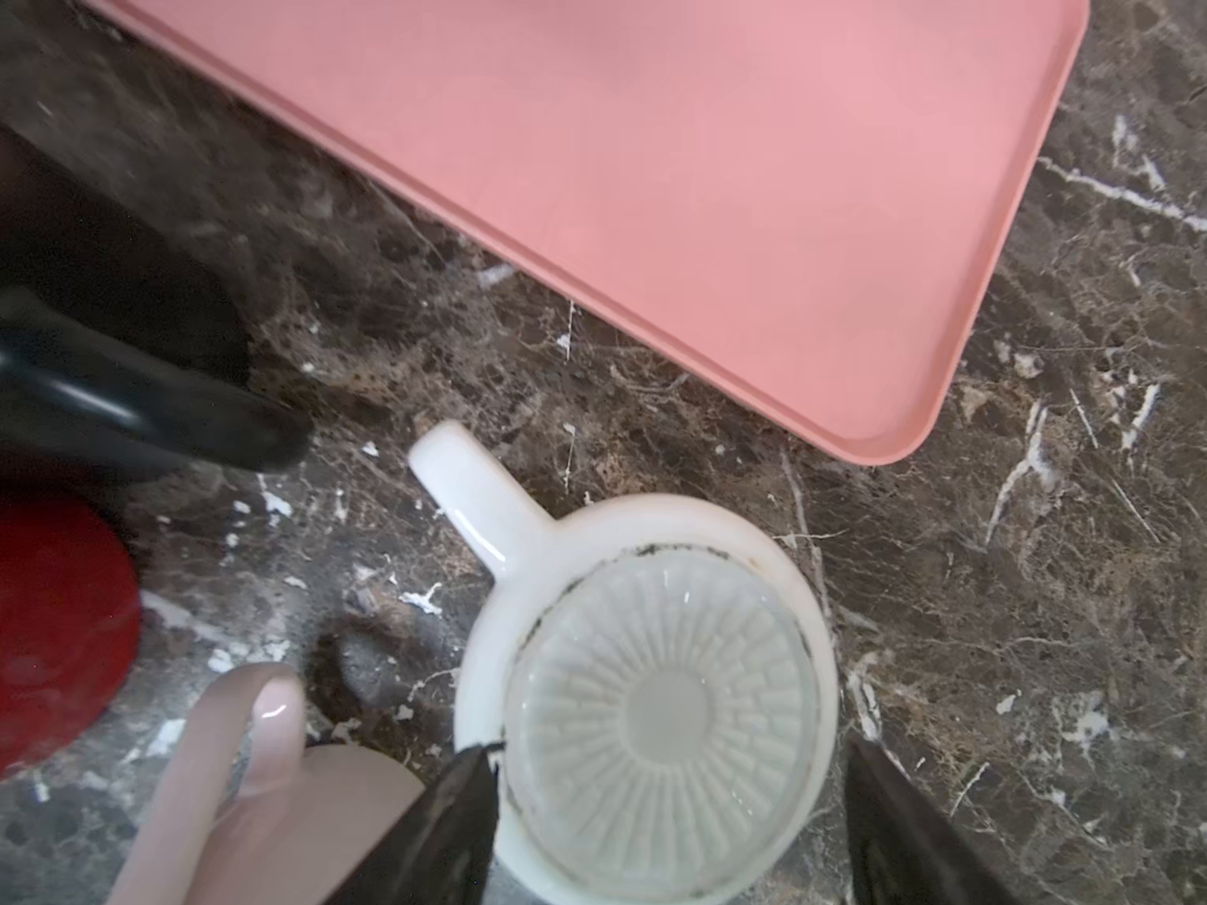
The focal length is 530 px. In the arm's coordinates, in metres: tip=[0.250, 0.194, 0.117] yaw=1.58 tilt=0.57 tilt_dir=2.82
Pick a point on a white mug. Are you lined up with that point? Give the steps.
White mug: at (659, 714)
Going straight down, the gripper lands at: (641, 720)
Gap right in the picture ≈ 0.004 m
Gap up in the picture ≈ 0.001 m
Picture right, in the arm's axes = (cos(yaw), sin(yaw)) = (cos(1.58), sin(1.58)) = (-0.009, 1.000)
Picture up, in the arm's axes = (-sin(yaw), cos(yaw)) = (-1.000, -0.009)
Move = gap right × picture right + gap up × picture up = 0.004 × (-0.009, 1.000) + 0.001 × (-1.000, -0.009) = (-0.001, 0.004) m
Target = tip + move = (0.250, 0.194) + (-0.001, 0.004) = (0.249, 0.198) m
Distance to move = √((-0.001)² + 0.004²) = 0.004 m
Lined up (within 0.02 m)? 0.004 < 0.02, so yes
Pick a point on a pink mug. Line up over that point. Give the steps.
Pink mug: at (304, 805)
Going straight down, the gripper lands at: (641, 720)
Gap right in the picture ≈ -0.090 m
Gap up in the picture ≈ -0.037 m
Picture right, in the arm's axes = (cos(yaw), sin(yaw)) = (cos(1.58), sin(1.58)) = (-0.009, 1.000)
Picture up, in the arm's axes = (-sin(yaw), cos(yaw)) = (-1.000, -0.009)
Move = gap right × picture right + gap up × picture up = -0.090 × (-0.009, 1.000) + (-0.037) × (-1.000, -0.009) = (0.038, -0.090) m
Target = tip + move = (0.250, 0.194) + (0.038, -0.090) = (0.288, 0.104) m
Distance to move = √(0.038² + (-0.090)²) = 0.098 m
Lined up already (within 0.02 m)? 0.098 ≥ 0.02, so no
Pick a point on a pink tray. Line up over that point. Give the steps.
Pink tray: at (651, 164)
Going straight down, the gripper lands at: (641, 720)
Gap right in the picture ≈ 0.019 m
Gap up in the picture ≈ 0.174 m
Picture right, in the arm's axes = (cos(yaw), sin(yaw)) = (cos(1.58), sin(1.58)) = (-0.009, 1.000)
Picture up, in the arm's axes = (-sin(yaw), cos(yaw)) = (-1.000, -0.009)
Move = gap right × picture right + gap up × picture up = 0.019 × (-0.009, 1.000) + 0.174 × (-1.000, -0.009) = (-0.174, 0.017) m
Target = tip + move = (0.250, 0.194) + (-0.174, 0.017) = (0.076, 0.211) m
Distance to move = √((-0.174)² + 0.017²) = 0.175 m
Lined up already (within 0.02 m)? 0.175 ≥ 0.02, so no
